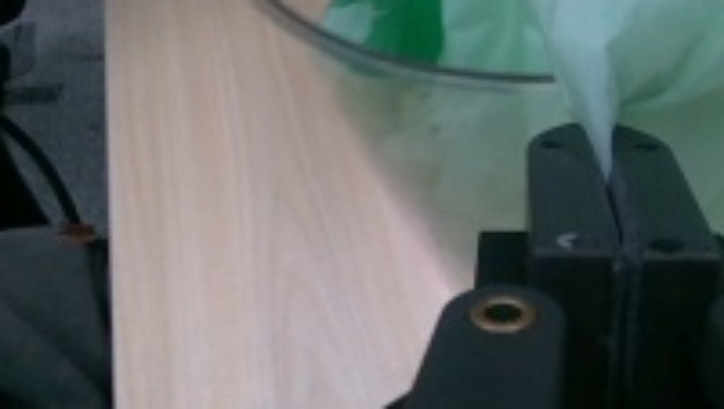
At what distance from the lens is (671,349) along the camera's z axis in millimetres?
74

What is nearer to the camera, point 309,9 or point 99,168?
point 309,9

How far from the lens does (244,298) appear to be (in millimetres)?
306

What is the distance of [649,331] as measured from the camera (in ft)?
0.244

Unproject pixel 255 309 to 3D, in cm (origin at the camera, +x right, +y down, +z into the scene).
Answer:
(-3.7, 3.7, 30.2)

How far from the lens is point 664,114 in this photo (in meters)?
0.124

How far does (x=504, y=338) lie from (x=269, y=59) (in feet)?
1.060

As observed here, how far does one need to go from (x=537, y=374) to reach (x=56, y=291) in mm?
421

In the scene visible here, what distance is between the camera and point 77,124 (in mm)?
1446

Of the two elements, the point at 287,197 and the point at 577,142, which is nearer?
the point at 577,142

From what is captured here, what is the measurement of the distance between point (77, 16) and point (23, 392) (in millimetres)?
1356

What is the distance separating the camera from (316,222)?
1.036 ft

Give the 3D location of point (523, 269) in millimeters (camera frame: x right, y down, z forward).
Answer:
(18, 7, 85)

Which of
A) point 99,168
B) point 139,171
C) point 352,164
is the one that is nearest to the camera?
point 352,164

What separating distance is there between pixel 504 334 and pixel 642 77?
0.208 feet

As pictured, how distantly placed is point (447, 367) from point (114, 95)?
35.4cm

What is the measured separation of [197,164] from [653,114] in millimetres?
255

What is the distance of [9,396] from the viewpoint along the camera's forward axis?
41.0 centimetres

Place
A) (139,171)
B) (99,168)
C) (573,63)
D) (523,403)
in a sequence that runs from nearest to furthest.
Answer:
(523,403)
(573,63)
(139,171)
(99,168)

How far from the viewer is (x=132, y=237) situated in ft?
1.110

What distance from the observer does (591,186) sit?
0.291 ft

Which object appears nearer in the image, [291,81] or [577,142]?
[577,142]

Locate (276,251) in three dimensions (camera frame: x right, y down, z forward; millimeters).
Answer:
(-30, 17, 313)
